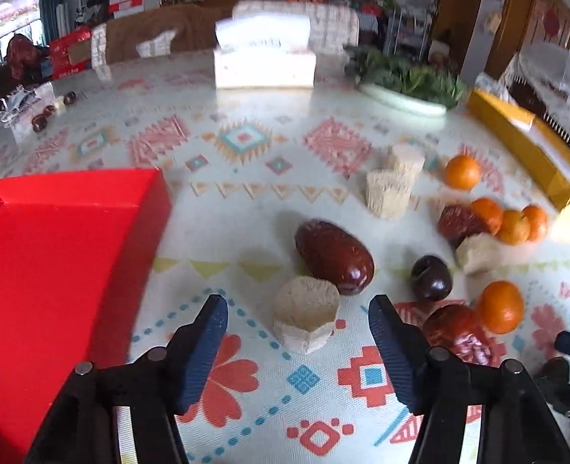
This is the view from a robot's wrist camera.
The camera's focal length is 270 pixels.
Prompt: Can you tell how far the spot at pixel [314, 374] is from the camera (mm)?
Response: around 119mm

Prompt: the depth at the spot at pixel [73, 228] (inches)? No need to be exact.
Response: around 6in

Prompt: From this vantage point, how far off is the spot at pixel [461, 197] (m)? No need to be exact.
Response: around 0.22m

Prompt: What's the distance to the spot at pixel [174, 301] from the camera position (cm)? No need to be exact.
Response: around 14cm

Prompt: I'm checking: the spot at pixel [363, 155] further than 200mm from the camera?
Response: yes

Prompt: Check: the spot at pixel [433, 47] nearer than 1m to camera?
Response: no

